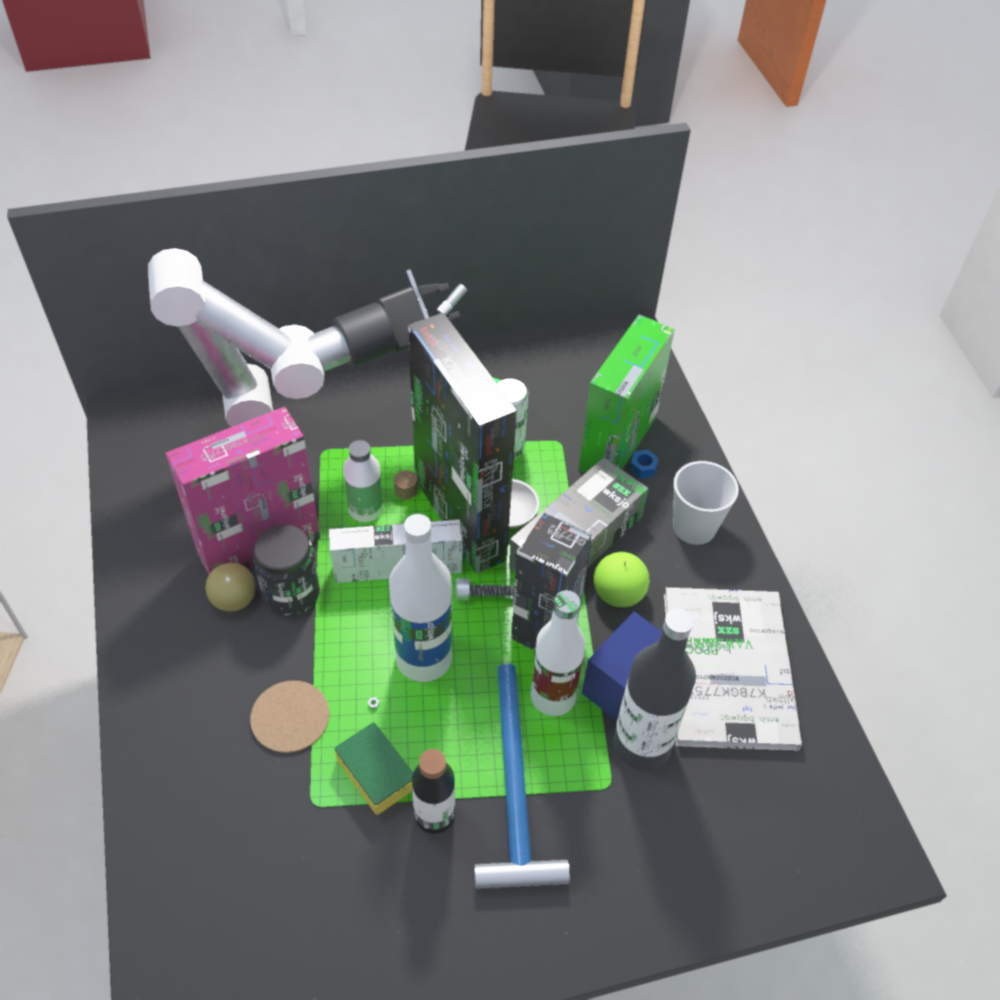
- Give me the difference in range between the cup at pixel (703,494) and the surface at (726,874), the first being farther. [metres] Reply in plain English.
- Relative to the surface at (726,874), the cup at pixel (703,494) is further back by 0.31 m.
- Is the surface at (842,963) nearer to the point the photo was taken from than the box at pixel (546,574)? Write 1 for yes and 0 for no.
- 0
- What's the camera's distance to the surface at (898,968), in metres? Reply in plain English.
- Relative to the camera, the surface at (898,968) sits at a depth of 2.06 m.
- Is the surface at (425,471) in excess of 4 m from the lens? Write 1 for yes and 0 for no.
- 0
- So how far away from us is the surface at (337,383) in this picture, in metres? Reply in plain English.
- The distance between the camera and the surface at (337,383) comes out to 1.80 m.
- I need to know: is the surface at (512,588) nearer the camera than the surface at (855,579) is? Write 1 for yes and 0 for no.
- 1
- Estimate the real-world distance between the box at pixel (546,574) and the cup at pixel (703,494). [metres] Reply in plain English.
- The vector from the box at pixel (546,574) to the cup at pixel (703,494) has a length of 0.39 m.
